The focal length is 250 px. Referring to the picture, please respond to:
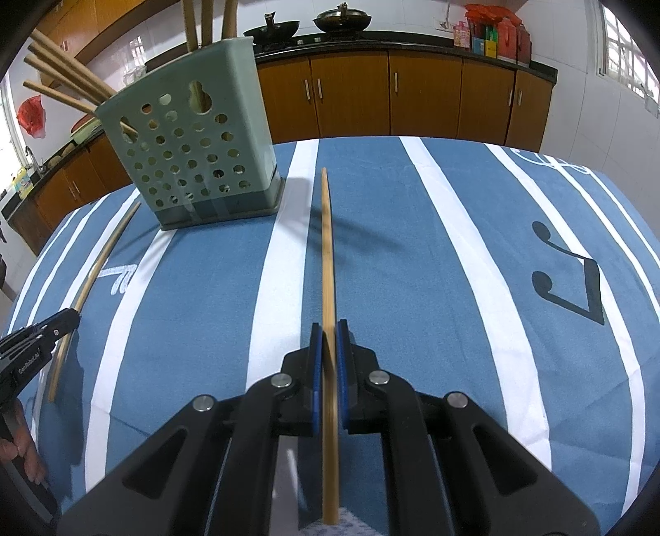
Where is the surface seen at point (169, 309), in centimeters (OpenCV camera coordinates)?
(-11.2, 2.9, 15.1)

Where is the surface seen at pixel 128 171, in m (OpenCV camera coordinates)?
(-0.175, -0.085, 0.157)

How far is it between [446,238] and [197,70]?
203 millimetres

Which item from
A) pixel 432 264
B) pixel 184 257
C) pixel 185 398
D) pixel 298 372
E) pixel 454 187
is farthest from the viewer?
pixel 454 187

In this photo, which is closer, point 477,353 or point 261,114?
point 477,353

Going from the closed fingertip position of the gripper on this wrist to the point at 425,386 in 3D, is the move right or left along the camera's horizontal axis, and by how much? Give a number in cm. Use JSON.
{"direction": "right", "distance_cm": 4.6}

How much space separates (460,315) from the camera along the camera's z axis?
0.129 meters

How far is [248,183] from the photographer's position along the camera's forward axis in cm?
18.3

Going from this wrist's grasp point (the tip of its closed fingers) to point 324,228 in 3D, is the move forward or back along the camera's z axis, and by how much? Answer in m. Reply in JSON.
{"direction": "forward", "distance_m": 0.050}

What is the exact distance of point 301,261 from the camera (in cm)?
16.6

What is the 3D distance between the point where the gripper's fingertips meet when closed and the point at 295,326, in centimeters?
2.1

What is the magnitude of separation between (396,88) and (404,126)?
0.232 metres

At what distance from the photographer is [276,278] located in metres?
0.160

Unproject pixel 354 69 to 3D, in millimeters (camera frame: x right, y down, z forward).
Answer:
(120, -951, 932)

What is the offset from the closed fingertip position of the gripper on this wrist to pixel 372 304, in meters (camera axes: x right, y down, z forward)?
(0.023, -0.017, 0.012)

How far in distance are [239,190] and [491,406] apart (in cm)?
22.1

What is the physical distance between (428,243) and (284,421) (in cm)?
14.8

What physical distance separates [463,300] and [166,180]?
0.238 metres

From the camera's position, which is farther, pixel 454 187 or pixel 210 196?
pixel 454 187

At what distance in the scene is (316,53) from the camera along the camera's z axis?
0.860m

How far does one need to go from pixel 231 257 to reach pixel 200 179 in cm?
7.1

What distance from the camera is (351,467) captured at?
3.40 inches

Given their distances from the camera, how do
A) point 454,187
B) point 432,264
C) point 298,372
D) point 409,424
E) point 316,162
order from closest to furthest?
point 409,424 < point 298,372 < point 432,264 < point 454,187 < point 316,162

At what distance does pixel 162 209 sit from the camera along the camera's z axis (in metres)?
0.194

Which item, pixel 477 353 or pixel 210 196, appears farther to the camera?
pixel 210 196

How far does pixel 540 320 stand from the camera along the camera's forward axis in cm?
11.6

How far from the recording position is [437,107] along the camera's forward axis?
3.515 feet
